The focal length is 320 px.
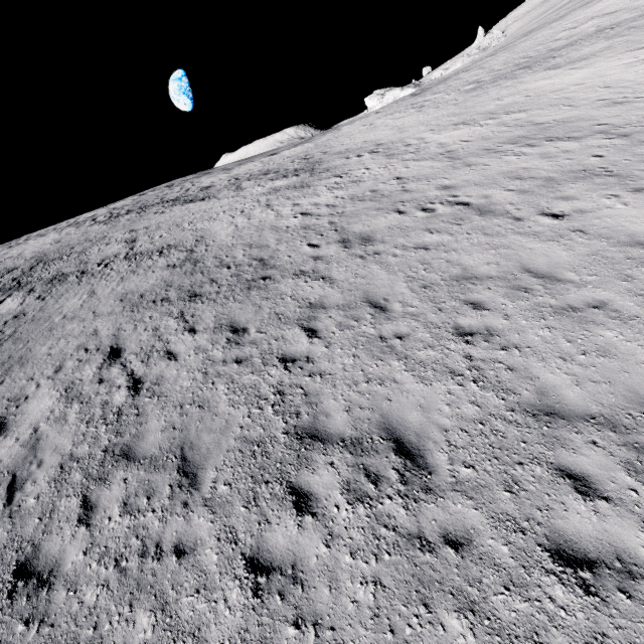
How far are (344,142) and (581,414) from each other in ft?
91.6

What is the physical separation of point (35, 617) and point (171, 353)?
5738 mm

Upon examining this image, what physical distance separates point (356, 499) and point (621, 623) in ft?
10.5

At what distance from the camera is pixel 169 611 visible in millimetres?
4520

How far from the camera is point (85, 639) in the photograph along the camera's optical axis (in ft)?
14.7

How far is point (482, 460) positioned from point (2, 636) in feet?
25.1

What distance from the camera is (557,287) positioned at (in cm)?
762

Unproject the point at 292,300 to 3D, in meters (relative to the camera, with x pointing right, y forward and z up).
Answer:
(-0.93, 10.05, 0.68)

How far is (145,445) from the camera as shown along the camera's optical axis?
6910mm

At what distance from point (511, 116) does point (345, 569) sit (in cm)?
2169

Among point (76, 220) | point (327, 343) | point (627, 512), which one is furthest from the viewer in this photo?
point (76, 220)

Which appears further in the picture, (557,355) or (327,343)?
(327,343)

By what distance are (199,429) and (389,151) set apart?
64.4 ft

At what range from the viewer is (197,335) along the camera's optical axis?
32.1ft

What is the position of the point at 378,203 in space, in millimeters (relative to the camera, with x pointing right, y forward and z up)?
(2497, 14141, 5192)

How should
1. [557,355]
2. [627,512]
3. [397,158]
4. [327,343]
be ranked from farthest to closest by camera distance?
[397,158], [327,343], [557,355], [627,512]

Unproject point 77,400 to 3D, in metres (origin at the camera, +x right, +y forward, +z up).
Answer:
(-6.54, 8.62, -2.12)

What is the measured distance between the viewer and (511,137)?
15281 mm

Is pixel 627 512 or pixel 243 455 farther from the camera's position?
pixel 243 455

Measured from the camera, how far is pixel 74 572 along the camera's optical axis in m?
5.21

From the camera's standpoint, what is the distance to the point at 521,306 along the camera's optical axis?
744cm

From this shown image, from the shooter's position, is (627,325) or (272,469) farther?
(627,325)

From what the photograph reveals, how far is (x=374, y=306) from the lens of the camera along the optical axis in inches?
345
